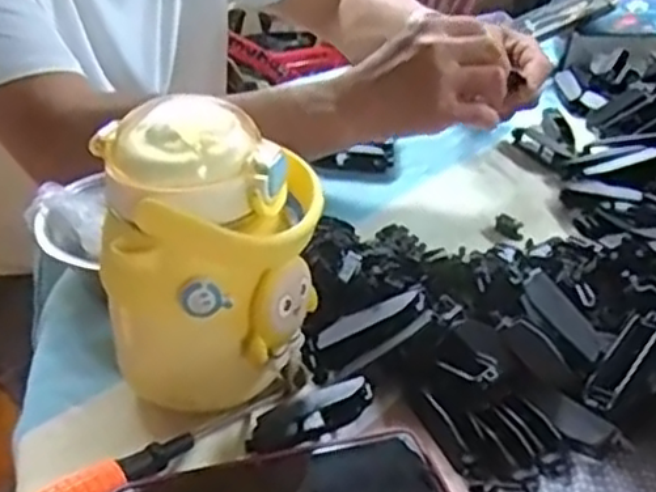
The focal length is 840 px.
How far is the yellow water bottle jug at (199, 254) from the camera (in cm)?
44.2
